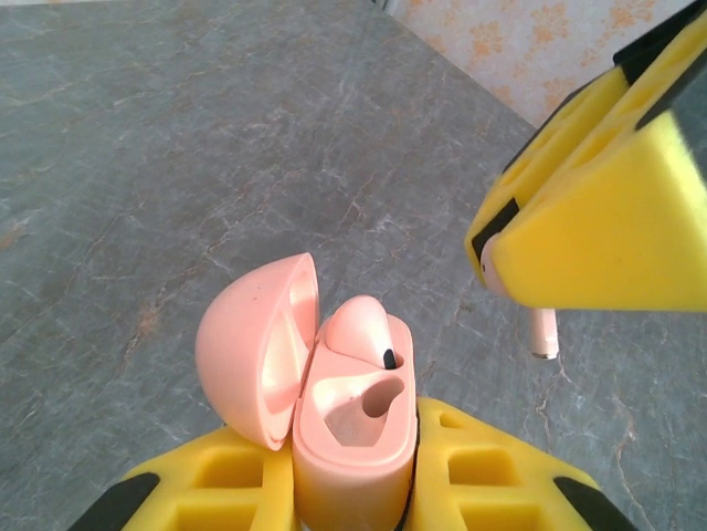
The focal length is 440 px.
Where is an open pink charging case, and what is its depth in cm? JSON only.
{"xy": [351, 448], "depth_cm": 6.5}
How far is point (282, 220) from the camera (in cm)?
34.5
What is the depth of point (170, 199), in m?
0.321
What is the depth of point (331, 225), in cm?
36.0
